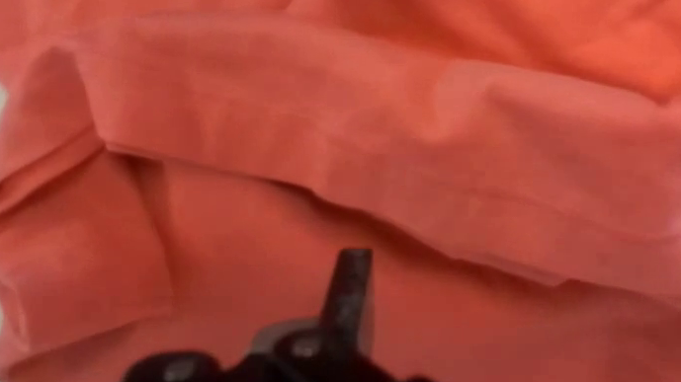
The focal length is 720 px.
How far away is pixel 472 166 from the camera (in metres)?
0.142

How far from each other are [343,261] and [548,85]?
0.054 metres

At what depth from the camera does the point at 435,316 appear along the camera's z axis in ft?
0.701

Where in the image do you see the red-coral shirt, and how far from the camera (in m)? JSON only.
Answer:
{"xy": [383, 119], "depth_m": 0.146}

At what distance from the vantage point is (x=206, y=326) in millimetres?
217

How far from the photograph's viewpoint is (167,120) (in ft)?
0.555

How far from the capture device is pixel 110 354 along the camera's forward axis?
223 mm

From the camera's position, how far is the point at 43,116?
18.5 centimetres

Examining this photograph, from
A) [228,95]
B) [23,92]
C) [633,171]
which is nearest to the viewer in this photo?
[633,171]

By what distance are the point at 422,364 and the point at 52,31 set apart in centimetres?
14.0

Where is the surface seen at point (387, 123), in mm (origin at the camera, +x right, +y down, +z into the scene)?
(10, -14, 146)

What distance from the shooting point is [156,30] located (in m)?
0.161

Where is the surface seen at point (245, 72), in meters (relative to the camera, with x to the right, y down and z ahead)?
(-0.020, -0.025, 0.157)

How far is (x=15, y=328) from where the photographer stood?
203 mm

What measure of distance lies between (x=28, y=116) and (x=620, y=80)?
0.141 metres

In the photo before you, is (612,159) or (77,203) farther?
(77,203)

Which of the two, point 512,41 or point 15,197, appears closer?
point 512,41
